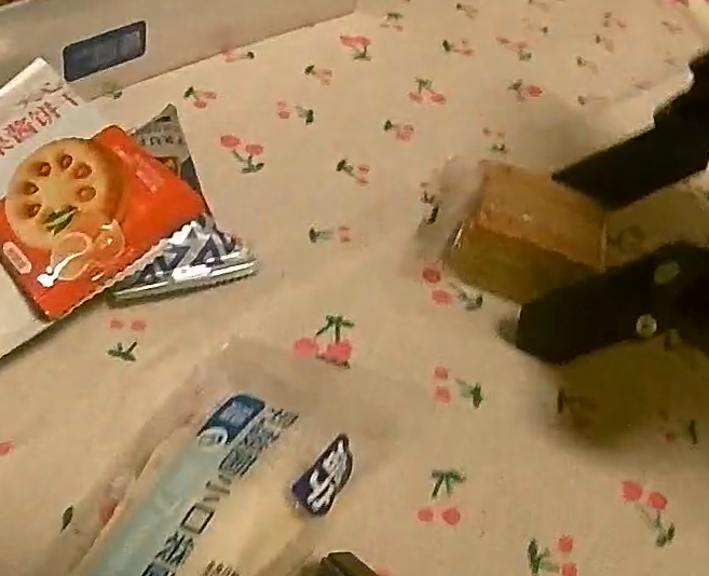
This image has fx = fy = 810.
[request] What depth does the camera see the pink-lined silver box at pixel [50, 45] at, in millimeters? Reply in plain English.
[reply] The distance between the lens and the pink-lined silver box at pixel [50, 45] is 229 mm.
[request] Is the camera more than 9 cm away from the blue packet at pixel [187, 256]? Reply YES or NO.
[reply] YES
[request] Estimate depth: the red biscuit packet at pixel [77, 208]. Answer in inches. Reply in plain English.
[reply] The distance between the lens and the red biscuit packet at pixel [77, 208] is 7.5 in.
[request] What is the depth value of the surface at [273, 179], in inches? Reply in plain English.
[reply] The z-distance from the camera to the surface at [273, 179] is 9.5 in.
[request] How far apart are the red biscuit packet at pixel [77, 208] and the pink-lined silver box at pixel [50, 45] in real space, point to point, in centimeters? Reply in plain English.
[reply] Straight-line distance, the red biscuit packet at pixel [77, 208] to the pink-lined silver box at pixel [50, 45]: 7.3 cm.
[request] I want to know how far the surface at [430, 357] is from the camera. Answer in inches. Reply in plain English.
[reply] From the lens, the surface at [430, 357] is about 8.1 in away.
